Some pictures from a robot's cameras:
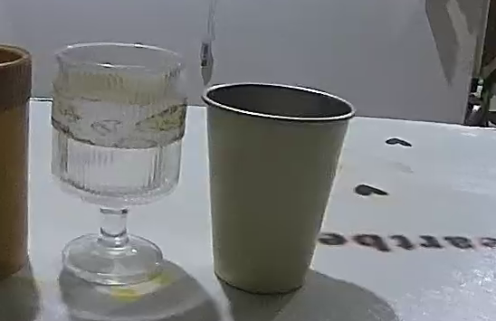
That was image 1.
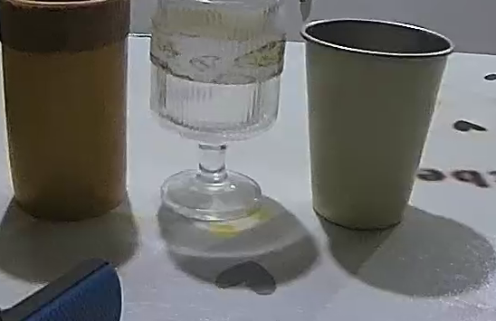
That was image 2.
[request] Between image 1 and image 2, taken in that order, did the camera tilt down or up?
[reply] down
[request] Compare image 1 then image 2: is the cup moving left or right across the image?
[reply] right
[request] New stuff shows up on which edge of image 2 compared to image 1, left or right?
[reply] left
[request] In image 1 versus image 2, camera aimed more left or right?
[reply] right
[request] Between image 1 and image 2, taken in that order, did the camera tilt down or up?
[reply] down
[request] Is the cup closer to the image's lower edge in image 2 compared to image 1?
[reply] no
